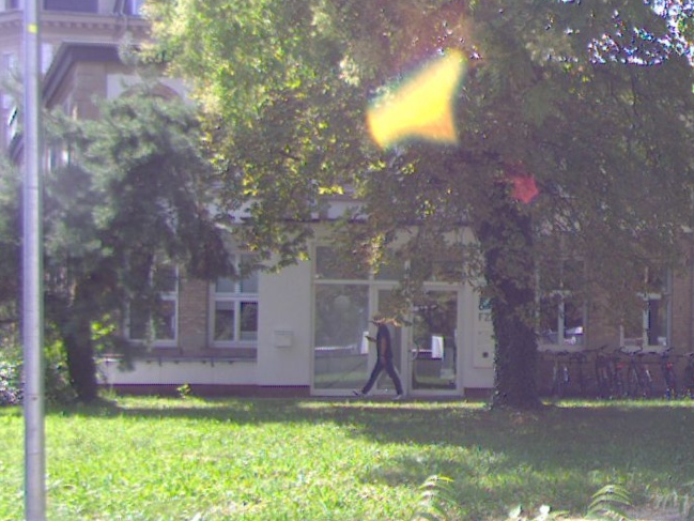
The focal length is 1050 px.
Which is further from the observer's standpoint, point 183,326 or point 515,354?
point 183,326

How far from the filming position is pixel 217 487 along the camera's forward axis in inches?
353

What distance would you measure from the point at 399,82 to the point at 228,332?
56.4 feet

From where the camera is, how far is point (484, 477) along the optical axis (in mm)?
8789

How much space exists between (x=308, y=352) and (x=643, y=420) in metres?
13.6

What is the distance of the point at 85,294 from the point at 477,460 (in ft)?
37.4

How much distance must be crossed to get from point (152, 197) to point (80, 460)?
30.6 feet

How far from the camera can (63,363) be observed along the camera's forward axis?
2140 cm

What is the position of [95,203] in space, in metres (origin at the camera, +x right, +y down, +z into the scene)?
(-3.93, -0.85, 19.01)

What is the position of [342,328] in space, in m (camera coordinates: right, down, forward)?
(-0.03, 1.57, 25.96)

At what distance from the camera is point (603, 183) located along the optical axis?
519 inches

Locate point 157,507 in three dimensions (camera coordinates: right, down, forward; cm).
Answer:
(-131, 171, 805)

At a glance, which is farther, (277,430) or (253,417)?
(253,417)

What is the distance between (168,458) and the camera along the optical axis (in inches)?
409

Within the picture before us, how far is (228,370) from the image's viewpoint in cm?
2448

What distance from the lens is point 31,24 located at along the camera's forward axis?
731 centimetres

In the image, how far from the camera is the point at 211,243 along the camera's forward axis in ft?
73.2

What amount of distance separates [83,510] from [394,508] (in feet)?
7.23

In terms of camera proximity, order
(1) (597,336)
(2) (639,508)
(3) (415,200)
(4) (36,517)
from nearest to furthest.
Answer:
(4) (36,517) → (2) (639,508) → (3) (415,200) → (1) (597,336)

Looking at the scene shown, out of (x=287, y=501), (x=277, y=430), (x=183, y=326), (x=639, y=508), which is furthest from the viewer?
(x=183, y=326)

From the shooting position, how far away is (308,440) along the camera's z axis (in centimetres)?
1255

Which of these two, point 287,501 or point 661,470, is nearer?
point 287,501

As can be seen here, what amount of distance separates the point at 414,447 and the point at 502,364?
750 cm
